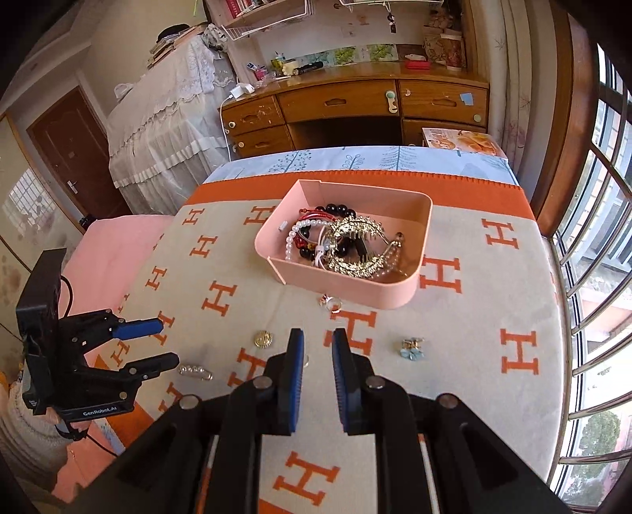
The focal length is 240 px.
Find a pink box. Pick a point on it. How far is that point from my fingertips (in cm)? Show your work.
Where the fingertips would meet: at (318, 339), depth ≈ 12.9 cm
Pink box: at (400, 211), depth ≈ 27.5 cm
Ahead = object depth - fingertip depth = 27.5 - 12.9 = 14.6 cm
Right of the fingertips ≈ 10.0 cm
Down from the fingertips ≈ -11.1 cm
Straight-line distance = √(ahead² + right² + down²) = √(14.6² + 10.0² + (-11.1)²) = 20.9 cm
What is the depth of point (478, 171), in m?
0.306
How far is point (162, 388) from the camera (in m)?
0.232
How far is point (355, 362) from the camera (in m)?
0.092
